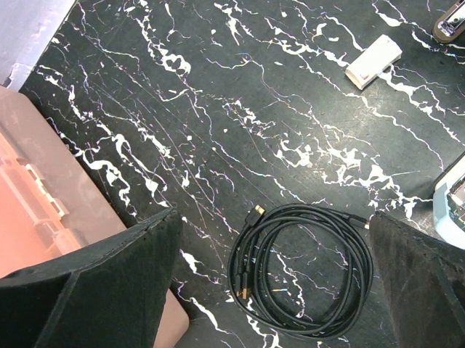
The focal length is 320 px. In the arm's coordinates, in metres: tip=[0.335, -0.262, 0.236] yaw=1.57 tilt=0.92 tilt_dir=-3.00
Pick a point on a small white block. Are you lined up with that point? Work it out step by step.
Small white block: at (382, 54)
Where the gripper would land if lowered vertically: (311, 197)
Offset right in the picture ≈ 0.078 m
Offset up in the picture ≈ 0.154 m
Picture right, in the arm's axes = (cos(yaw), sin(yaw)) = (cos(1.57), sin(1.57)) = (0.001, 1.000)
Picture up, in the arm's axes = (-sin(yaw), cos(yaw)) = (-1.000, 0.001)
Move = offset right · picture right + offset up · picture up = 0.078 · (0.001, 1.000) + 0.154 · (-1.000, 0.001) = (-0.154, 0.078) m
Goal = tip + move = (0.335, -0.262) + (-0.154, 0.078) = (0.181, -0.184) m
Distance to move = √((-0.154)² + 0.078²) = 0.173 m
Lined up (within 0.02 m)? 0.173 ≥ 0.02, so no
